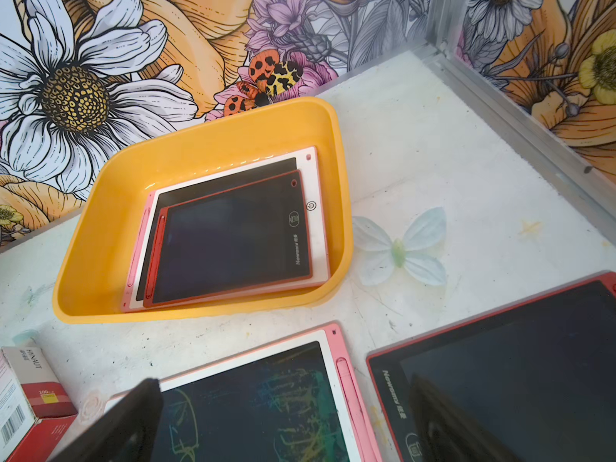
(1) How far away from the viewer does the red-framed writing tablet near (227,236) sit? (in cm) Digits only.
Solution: 34.0
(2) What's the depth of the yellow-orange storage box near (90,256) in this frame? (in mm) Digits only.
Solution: 324
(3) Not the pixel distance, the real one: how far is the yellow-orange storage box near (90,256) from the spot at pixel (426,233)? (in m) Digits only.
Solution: 0.427
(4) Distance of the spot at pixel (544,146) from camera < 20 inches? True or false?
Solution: True.
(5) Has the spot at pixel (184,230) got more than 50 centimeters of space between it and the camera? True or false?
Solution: False.
